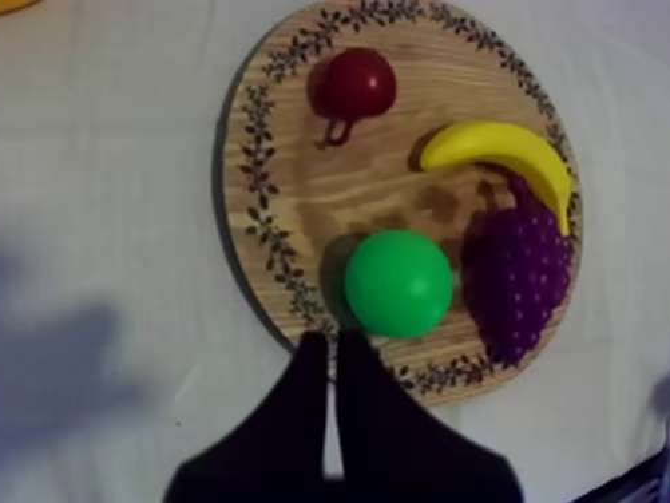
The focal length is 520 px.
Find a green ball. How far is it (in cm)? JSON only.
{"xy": [397, 286], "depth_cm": 30.9}
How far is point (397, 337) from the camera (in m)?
0.322
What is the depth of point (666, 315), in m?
0.505
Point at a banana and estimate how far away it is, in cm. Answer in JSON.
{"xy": [500, 143], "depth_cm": 38.4}
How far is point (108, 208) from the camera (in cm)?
30.1
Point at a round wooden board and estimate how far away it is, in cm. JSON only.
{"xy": [310, 198], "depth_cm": 35.3}
